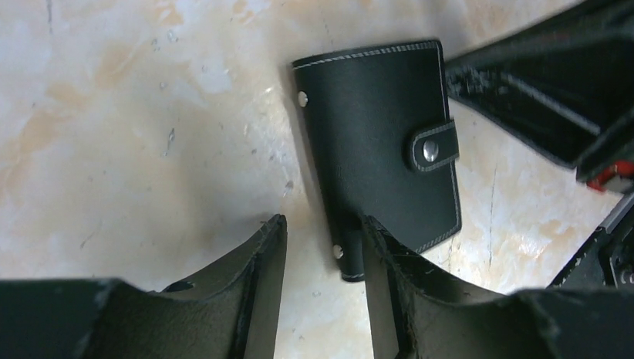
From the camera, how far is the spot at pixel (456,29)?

around 19.4 cm

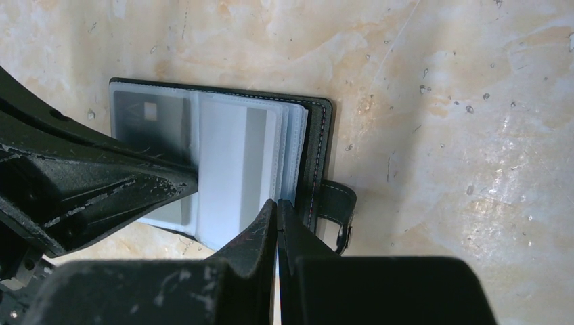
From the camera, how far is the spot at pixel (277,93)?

around 16.0 cm

